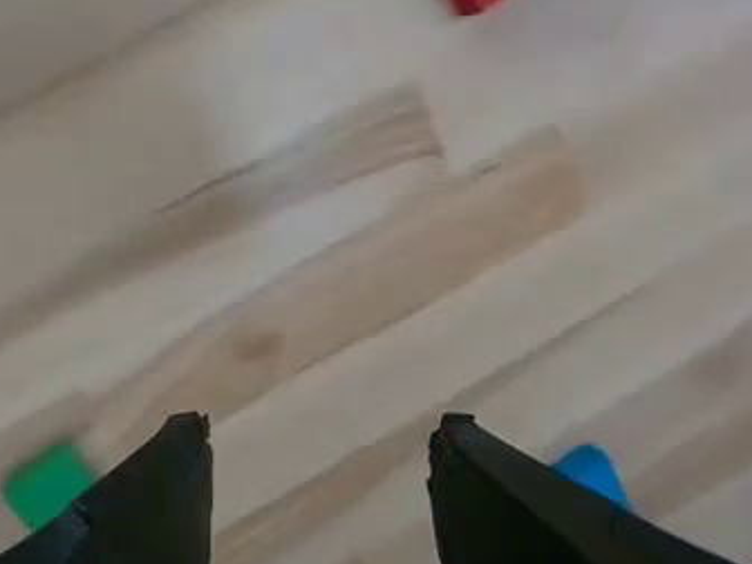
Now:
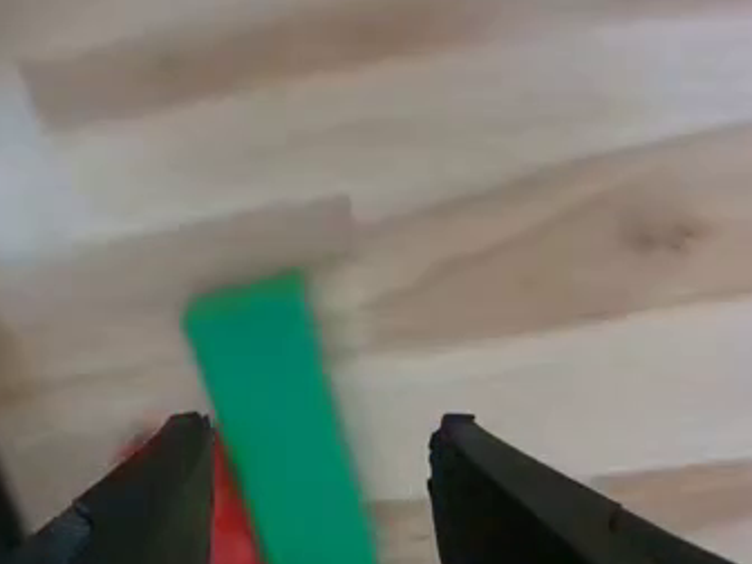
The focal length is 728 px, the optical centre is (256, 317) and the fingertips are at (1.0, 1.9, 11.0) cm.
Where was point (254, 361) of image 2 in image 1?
[57, 504]
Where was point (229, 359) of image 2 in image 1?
[40, 508]
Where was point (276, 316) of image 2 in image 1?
[63, 471]
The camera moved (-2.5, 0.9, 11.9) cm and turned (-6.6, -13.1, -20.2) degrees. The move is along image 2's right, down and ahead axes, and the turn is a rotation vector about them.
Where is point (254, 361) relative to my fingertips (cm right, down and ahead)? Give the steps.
Same point in image 1: (57, 504)
Lens distortion: small
With the camera's turn undone = (57, 504) rotated by (6.6, 13.1, 20.2) degrees = (193, 365)
Shift in x = 193 - 254 = -61 px
Pixels from centre = 193 - 256 = -63 px
Depth = (focal length · move right - pixels from centre · move ahead) / shift = (728 · (-2.5) - (-63) · 11.9) / (-61) = (-1820 - (-749.7)) / (-61) = -1070.3 / (-61) = 17.5 cm
Right of the camera = (x - centre x) · depth / focal length = (254 - 256) · 17.5 / 728 = 0.0 cm
Down from the camera = (y - centre y) · depth / focal length = (361 - 317) · 17.5 / 728 = 1.1 cm
From the fingertips = (right, down, depth) - fingertips = (0.0, 1.1, 17.5) - (1.0, 1.9, 11.0) = (-1.0, -0.8, 6.5) cm
If I closed now, would that point be between the fingertips? no
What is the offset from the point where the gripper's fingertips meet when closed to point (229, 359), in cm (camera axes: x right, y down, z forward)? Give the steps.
Same point in image 1: (40, 508)
Lens distortion: small
With the camera's turn undone = (40, 508) rotated by (6.6, 13.1, 20.2) degrees = (177, 363)
Shift in x = 177 - 229 = -52 px
Pixels from centre = 177 - 256 = -79 px
Depth = (focal length · move right - pixels from centre · move ahead) / shift = (728 · (-2.5) - (-79) · 11.9) / (-52) = (-1820 - (-940.1)) / (-52) = -879.9 / (-52) = 16.9 cm
Right of the camera = (x - centre x) · depth / focal length = (229 - 256) · 16.9 / 728 = -0.6 cm
Down from the camera = (y - centre y) · depth / focal length = (359 - 317) · 16.9 / 728 = 1.0 cm
From the fingertips = (right, down, depth) - fingertips = (-0.6, 1.0, 16.9) - (1.0, 1.9, 11.0) = (-1.6, -0.9, 5.9) cm
If I closed now, would that point be between the fingertips? no
